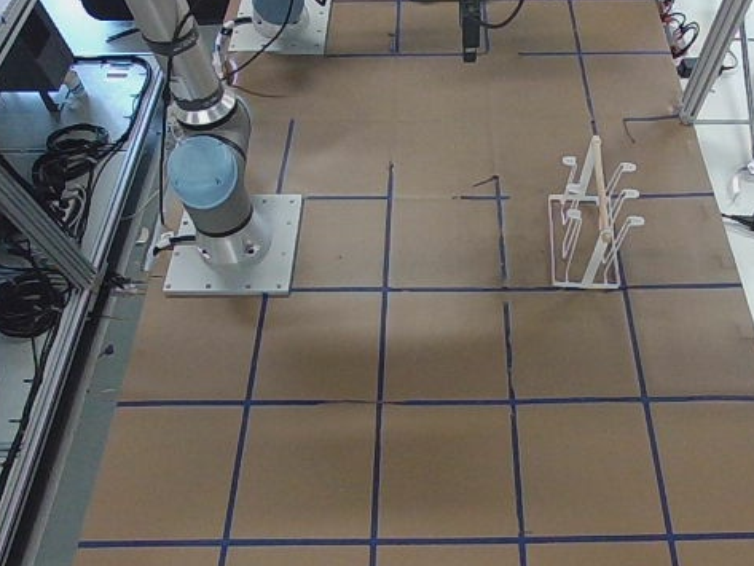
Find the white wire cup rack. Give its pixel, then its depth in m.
(585, 236), 1.234 m
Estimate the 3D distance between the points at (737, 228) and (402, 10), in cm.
105.8
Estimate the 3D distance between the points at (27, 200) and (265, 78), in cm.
80.3
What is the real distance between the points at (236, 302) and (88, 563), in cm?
50.7
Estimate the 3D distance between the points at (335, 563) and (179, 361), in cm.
48.0
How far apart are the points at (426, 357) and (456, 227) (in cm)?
31.6
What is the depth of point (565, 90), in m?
1.467
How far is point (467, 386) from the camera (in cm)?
107.9
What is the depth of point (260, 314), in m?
1.155
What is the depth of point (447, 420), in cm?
104.8
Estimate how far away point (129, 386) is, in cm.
108.2
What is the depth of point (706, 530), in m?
0.951
